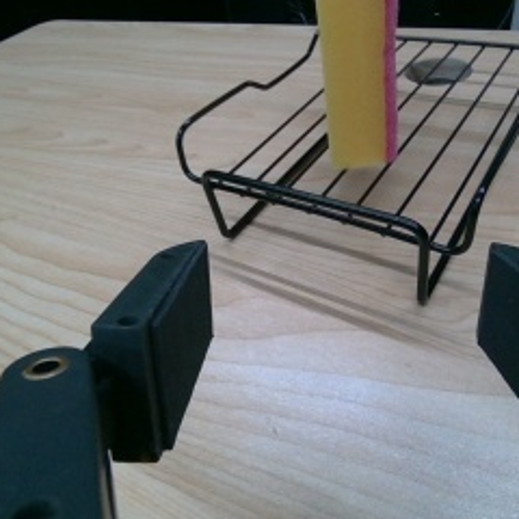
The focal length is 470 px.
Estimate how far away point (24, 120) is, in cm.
40.3
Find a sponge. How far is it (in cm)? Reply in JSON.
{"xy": [357, 22], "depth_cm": 17.4}
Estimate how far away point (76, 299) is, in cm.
23.4
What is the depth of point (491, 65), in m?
0.354
